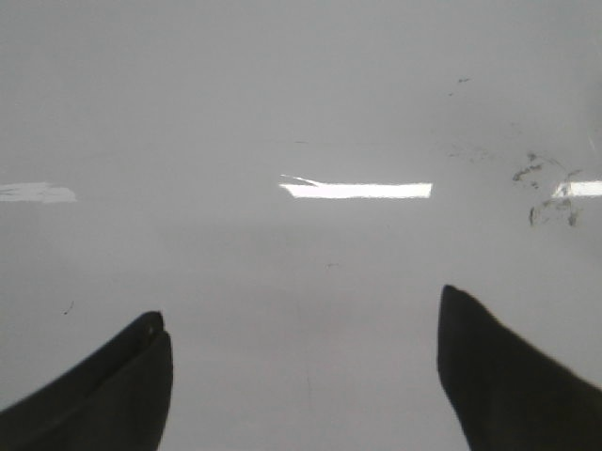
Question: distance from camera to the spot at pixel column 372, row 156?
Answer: About 0.373 m

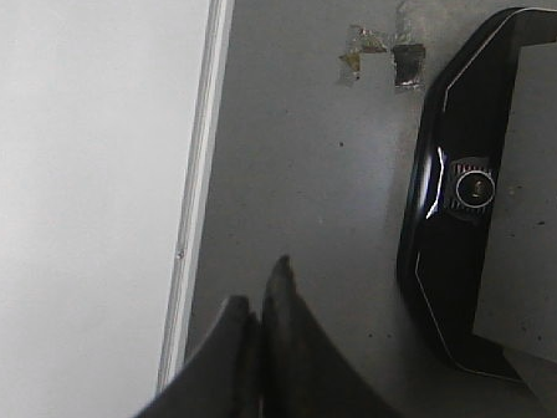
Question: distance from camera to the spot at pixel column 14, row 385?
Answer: About 0.339 m

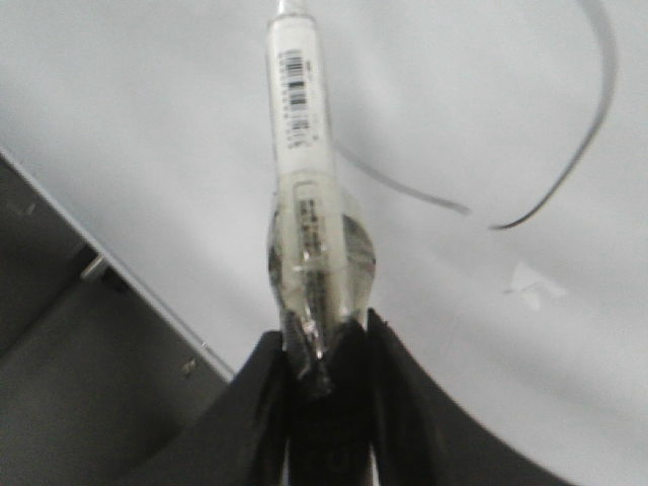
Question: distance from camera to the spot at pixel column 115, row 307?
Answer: About 1.210 m

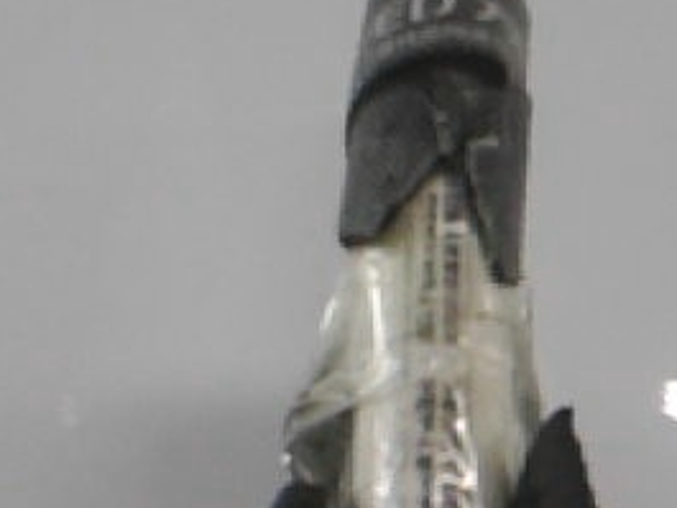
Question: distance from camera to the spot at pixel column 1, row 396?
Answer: About 0.228 m

